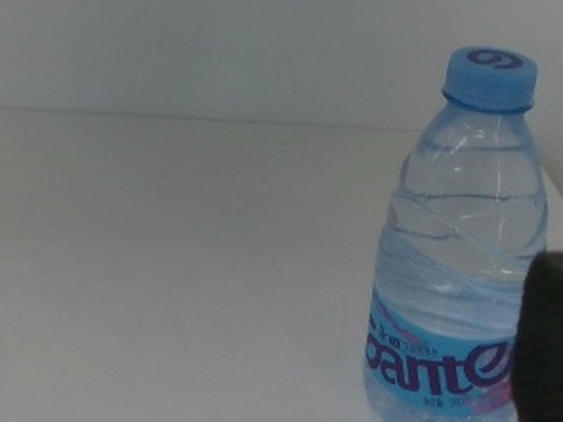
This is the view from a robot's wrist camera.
Query: If the image is covered over from the top downward, is the bottle at (462, 239) hidden before the blue cap at (491, 75)?
Result: no
Query: Which side of the frame should the arm head for if it wants to avoid the bottle at (462, 239): left or right?
Result: left
Query: Hooking the blue cap at (491, 75) and towing it leftward across the picture would take it which way, away from the centre or toward the centre?
Result: toward the centre
